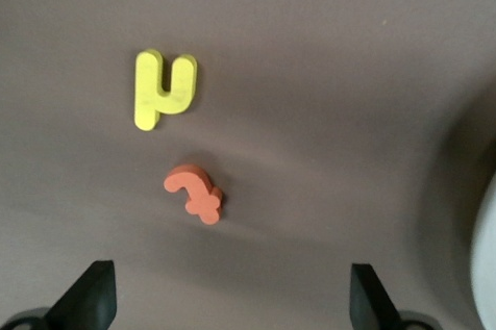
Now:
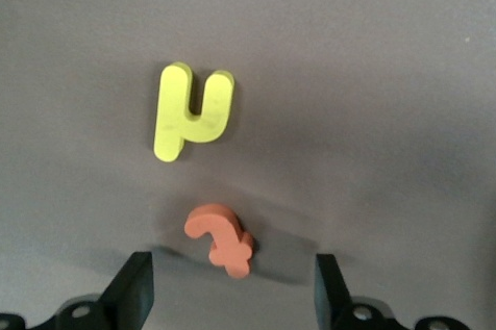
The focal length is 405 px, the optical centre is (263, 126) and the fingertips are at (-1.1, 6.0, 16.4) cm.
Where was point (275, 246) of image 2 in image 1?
[240, 196]
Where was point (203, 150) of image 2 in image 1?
[175, 119]
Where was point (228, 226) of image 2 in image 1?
[199, 182]
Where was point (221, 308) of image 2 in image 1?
[199, 250]
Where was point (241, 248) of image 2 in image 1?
[211, 199]
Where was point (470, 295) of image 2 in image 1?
[403, 217]
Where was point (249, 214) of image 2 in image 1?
[217, 171]
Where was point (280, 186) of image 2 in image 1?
[241, 147]
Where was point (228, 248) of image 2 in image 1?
[201, 200]
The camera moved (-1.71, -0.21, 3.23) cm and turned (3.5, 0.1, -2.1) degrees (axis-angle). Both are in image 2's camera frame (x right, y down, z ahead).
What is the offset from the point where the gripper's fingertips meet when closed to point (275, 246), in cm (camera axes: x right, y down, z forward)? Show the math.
Match in image 1: (240, 196)
Lens distortion: small
Without the rotation = (240, 196) rotated by (-3.5, -0.1, 2.1) degrees = (236, 221)
Shift in x = 236 - 275 = -39 px
Pixels from centre = 236 - 263 = -27 px
Depth = (focal length * move right - pixels from centre * move ahead) / shift = (405 * (-1.71) - (-27) * 3.23) / (-39) = (-692.55 - (-87.21)) / (-39) = -605.34 / (-39) = 15.5 cm
Right of the camera = (x - centre x) * depth / focal length = (275 - 263) * 15.5 / 405 = 0.5 cm
Down from the camera = (y - centre y) * depth / focal length = (246 - 126) * 15.5 / 405 = 4.6 cm
Offset = (right, down, depth) - fingertips = (0.5, 4.6, 15.5) - (-1.1, 6.0, 16.4) = (1.6, -1.4, -0.9) cm
Between the fingers? maybe
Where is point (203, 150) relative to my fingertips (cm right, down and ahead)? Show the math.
Match in image 1: (175, 119)
Lens distortion: small
Without the rotation = (175, 119) rotated by (-3.5, -0.1, 2.1) degrees = (174, 141)
Shift in x = 174 - 203 = -29 px
Pixels from centre = 174 - 263 = -89 px
Depth = (focal length * move right - pixels from centre * move ahead) / shift = (405 * (-1.71) - (-89) * 3.23) / (-29) = (-692.55 - (-287.47)) / (-29) = -405.08 / (-29) = 14.0 cm
Right of the camera = (x - centre x) * depth / focal length = (203 - 263) * 14.0 / 405 = -2.1 cm
Down from the camera = (y - centre y) * depth / focal length = (150 - 126) * 14.0 / 405 = 0.8 cm
Offset = (right, down, depth) - fingertips = (-2.1, 0.8, 14.0) - (-1.1, 6.0, 16.4) = (-1.0, -5.2, -2.4) cm
Between the fingers? no
